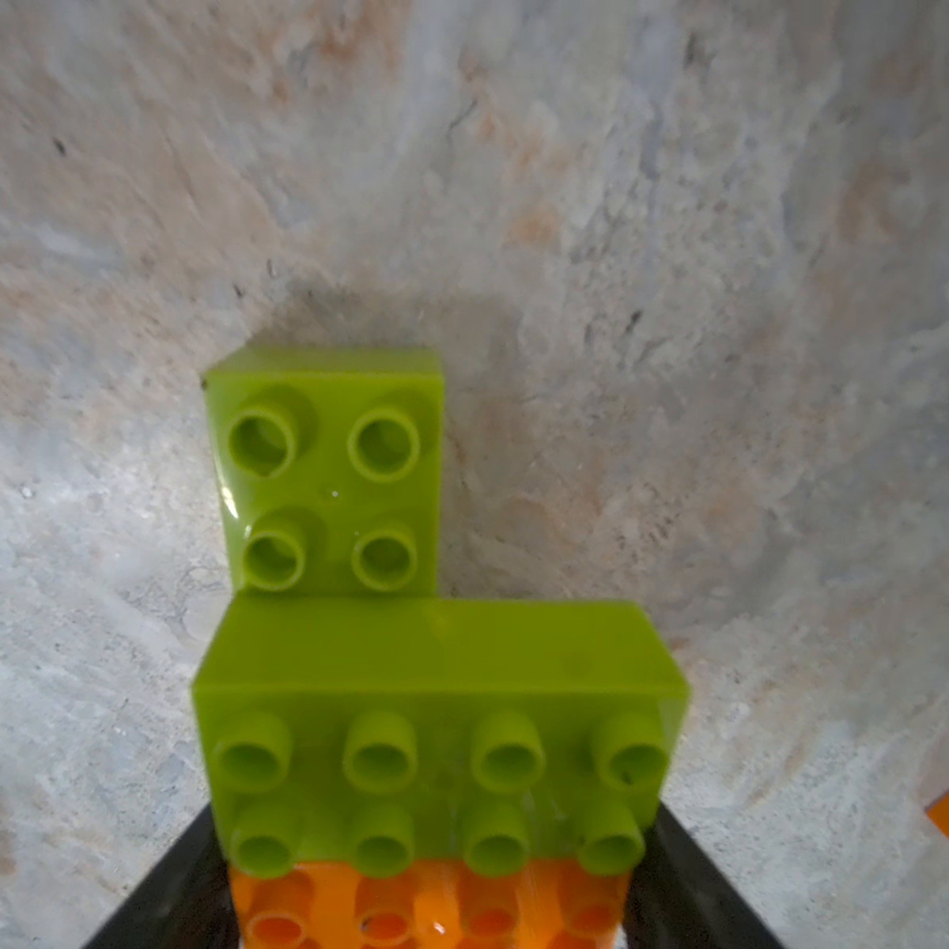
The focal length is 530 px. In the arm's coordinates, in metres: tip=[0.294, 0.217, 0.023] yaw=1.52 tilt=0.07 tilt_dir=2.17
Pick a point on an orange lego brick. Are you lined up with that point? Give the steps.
Orange lego brick: pixel (547, 907)
Where the gripper would land: (426, 804)
Gap right in the image ≈ 0.017 m
Gap up in the image ≈ 0.004 m
Image right, in the arm's axes = (cos(yaw), sin(yaw)) = (cos(1.52), sin(1.52)) = (0.051, 0.999)
Image up, in the arm's axes = (-sin(yaw), cos(yaw)) = (-0.999, 0.051)
Move = gap right × image right + gap up × image up = 0.017 × (0.051, 0.999) + 0.004 × (-0.999, 0.051) = (-0.003, 0.017) m
Target = tip + move = (0.294, 0.217) + (-0.003, 0.017) = (0.291, 0.234) m
Distance to move = √((-0.003)² + 0.017²) = 0.017 m
Lined up (within 0.02 m)? 0.017 < 0.02, so yes
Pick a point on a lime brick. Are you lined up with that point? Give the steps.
Lime brick: pixel (326, 423)
Where the gripper would land: (426, 804)
Gap right in the image ≈ -0.013 m
Gap up in the image ≈ 0.065 m
Image right, in the arm's axes = (cos(yaw), sin(yaw)) = (cos(1.52), sin(1.52)) = (0.051, 0.999)
Image up, in the arm's axes = (-sin(yaw), cos(yaw)) = (-0.999, 0.051)
Move = gap right × image right + gap up × image up = -0.013 × (0.051, 0.999) + 0.065 × (-0.999, 0.051) = (-0.066, -0.010) m
Target = tip + move = (0.294, 0.217) + (-0.066, -0.010) = (0.228, 0.207) m
Distance to move = √((-0.066)² + (-0.010)²) = 0.067 m
Lined up (within 0.02 m)? 0.067 ≥ 0.02, so no
